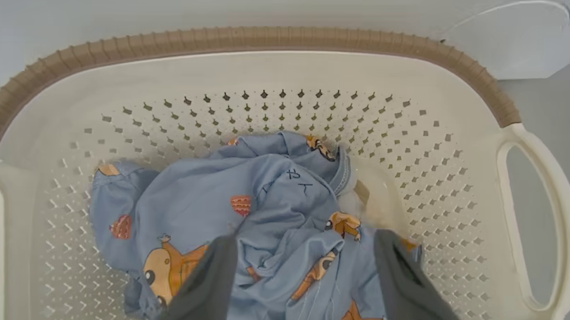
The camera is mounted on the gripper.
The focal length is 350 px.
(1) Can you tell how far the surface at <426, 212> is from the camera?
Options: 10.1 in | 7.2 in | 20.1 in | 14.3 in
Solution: 10.1 in
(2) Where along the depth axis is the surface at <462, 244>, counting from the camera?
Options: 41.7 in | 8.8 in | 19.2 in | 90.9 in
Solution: 8.8 in
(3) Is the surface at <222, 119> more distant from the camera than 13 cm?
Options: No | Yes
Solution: Yes
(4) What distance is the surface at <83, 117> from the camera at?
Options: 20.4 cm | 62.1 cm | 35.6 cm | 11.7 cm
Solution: 20.4 cm
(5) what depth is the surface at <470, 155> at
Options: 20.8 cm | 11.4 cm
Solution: 20.8 cm
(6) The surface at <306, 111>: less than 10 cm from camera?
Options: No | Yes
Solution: No
